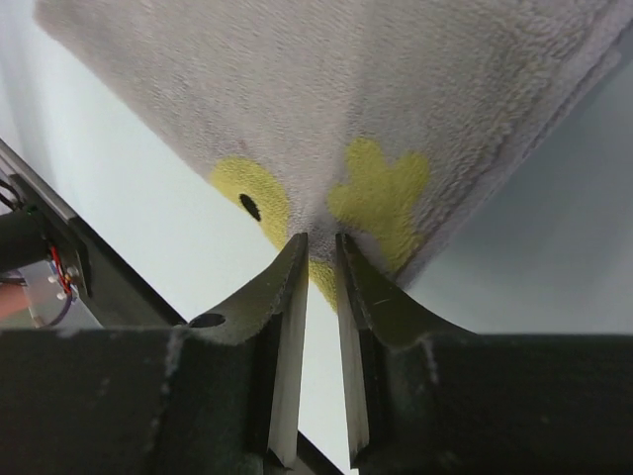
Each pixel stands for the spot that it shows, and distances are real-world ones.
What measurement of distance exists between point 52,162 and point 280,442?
1.292 ft

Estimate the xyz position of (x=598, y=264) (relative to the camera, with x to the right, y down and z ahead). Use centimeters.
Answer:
(6.9, 0.6, 9.5)

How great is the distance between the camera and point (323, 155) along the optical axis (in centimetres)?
14.6

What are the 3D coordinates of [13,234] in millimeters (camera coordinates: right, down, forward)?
(-341, -7, 424)

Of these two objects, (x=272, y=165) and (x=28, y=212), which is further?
(x=28, y=212)

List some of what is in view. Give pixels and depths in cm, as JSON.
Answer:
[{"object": "yellow patches", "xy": [381, 193], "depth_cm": 13.7}]

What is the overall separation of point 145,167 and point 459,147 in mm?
207

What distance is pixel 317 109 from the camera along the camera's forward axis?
143 millimetres

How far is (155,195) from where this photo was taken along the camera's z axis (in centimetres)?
25.4

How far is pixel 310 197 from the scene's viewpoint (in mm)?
156

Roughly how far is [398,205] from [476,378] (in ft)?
0.342

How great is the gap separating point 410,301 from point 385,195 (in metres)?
0.052

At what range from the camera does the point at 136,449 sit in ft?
0.105

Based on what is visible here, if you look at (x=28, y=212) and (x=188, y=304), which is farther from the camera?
(x=28, y=212)

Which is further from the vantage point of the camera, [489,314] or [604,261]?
[489,314]

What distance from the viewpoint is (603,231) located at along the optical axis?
92 mm

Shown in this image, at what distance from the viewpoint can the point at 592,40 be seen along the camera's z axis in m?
0.086

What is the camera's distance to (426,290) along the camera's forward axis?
0.444 feet
